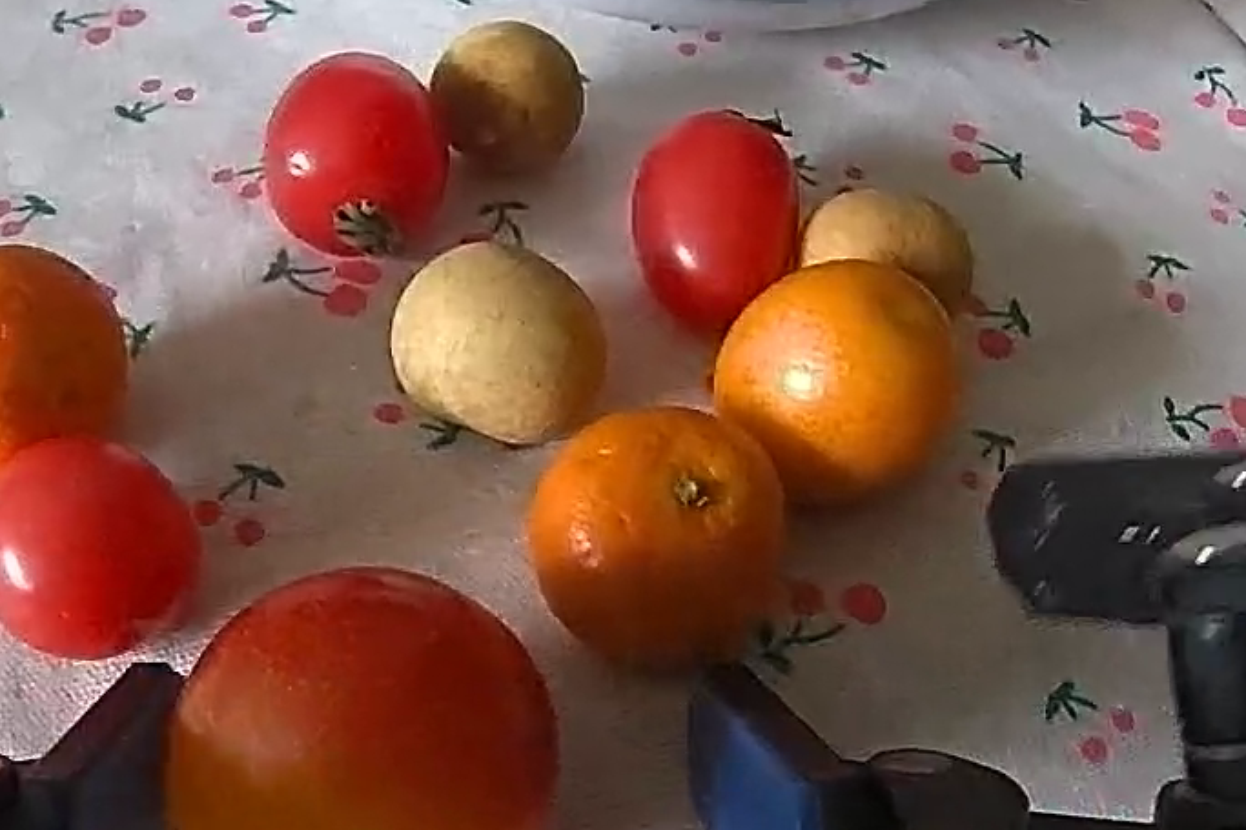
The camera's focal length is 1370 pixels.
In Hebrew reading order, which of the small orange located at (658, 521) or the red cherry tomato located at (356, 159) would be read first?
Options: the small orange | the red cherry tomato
the small orange
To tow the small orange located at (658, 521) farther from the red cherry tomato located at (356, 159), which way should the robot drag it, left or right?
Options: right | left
right
